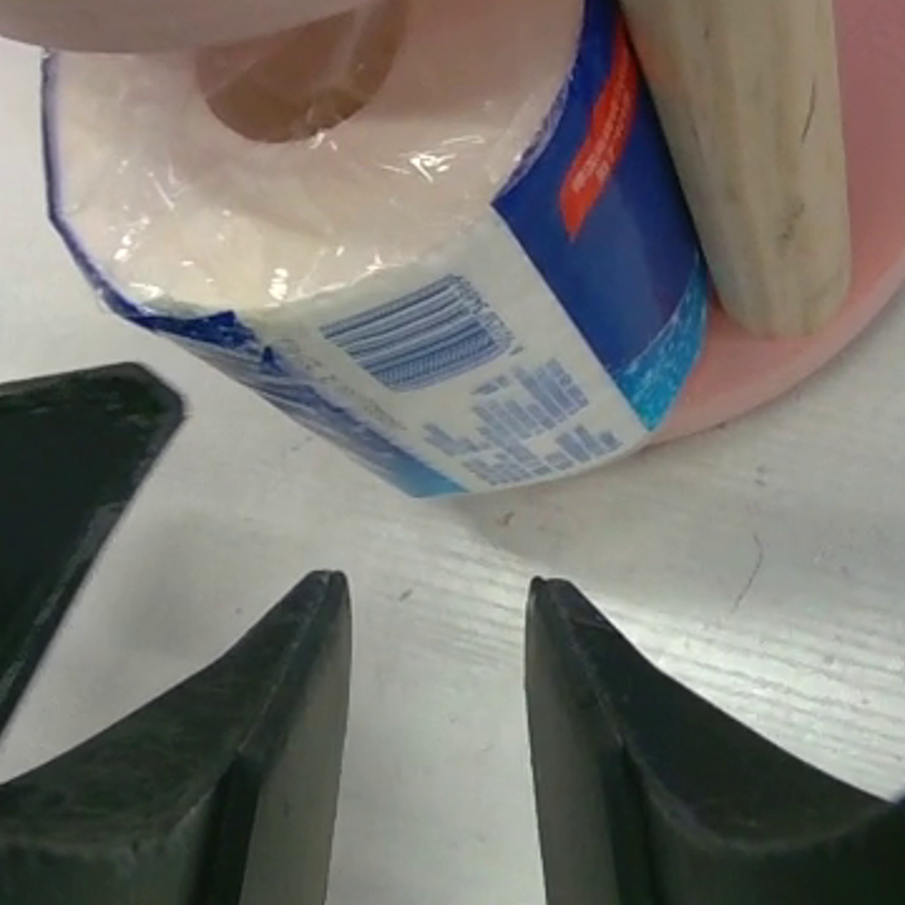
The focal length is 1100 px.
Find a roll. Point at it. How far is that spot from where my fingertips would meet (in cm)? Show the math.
Where the fingertips would meet: pixel (434, 600), depth ~ 14.9 cm
Roll: pixel (365, 197), depth ~ 15.9 cm
Forward = object depth - fingertip depth = 15.9 - 14.9 = 1.0 cm
Right of the fingertips ~ -1.0 cm
Down from the fingertips ~ -5.7 cm
Straight-line distance = sqrt(forward**2 + right**2 + down**2) = sqrt(1.0**2 + (-1.0)**2 + (-5.7)**2) = 5.9 cm
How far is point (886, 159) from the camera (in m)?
0.248
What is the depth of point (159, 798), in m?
0.075
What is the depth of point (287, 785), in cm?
8.8
